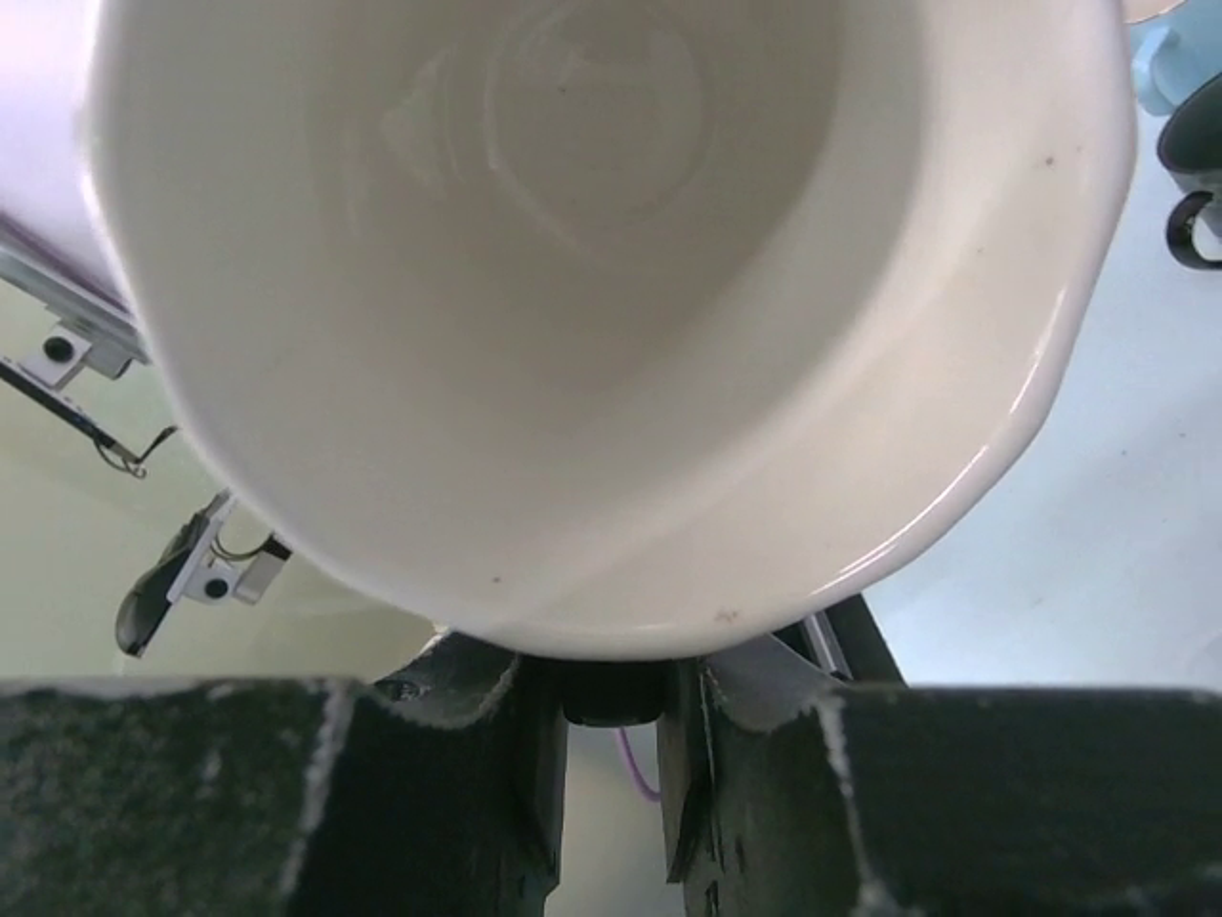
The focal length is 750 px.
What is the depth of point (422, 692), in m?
0.07
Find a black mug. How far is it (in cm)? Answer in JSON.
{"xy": [1190, 142], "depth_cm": 44.0}
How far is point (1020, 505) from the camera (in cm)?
48.5
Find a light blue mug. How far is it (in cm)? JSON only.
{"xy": [1177, 46], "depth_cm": 46.9}
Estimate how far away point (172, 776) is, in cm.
3.2
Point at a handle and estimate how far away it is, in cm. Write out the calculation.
Position in the image: (1180, 220)
Opposite edges: (1187, 196), (1196, 268)
Apparent span = √((1196 - 1187)² + (268 - 196)²) = 73 px
Physical span ≈ 4.2 cm
Depth = focal length × physical span / apparent span = 750 × 4.2 / 73 = 43.2 cm
